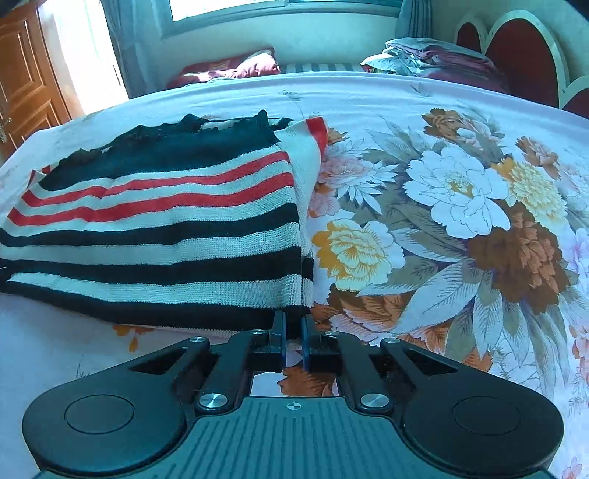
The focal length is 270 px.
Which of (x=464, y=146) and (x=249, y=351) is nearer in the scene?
(x=249, y=351)

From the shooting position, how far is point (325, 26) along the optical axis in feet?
4.331

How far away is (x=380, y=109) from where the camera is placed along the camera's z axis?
345 mm

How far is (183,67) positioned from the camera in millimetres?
1482

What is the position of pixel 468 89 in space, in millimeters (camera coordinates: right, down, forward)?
(358, -339, 404)

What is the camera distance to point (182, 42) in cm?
134.7

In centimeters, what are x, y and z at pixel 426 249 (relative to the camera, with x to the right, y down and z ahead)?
(10.1, -0.4, 19.4)

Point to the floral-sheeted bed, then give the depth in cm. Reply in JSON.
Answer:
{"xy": [460, 221], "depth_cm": 20.9}

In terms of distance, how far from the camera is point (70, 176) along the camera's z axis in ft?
0.971

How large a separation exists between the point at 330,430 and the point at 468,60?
1.240 m

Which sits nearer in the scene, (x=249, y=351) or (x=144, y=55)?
(x=249, y=351)

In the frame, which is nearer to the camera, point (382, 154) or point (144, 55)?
point (382, 154)

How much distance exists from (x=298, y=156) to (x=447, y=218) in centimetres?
14.9

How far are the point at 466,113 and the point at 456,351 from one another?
0.397 metres

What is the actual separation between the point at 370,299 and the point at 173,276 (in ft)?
0.445

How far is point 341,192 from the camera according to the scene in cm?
24.0

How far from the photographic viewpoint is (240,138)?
28.0cm

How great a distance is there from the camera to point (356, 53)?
56.89 inches
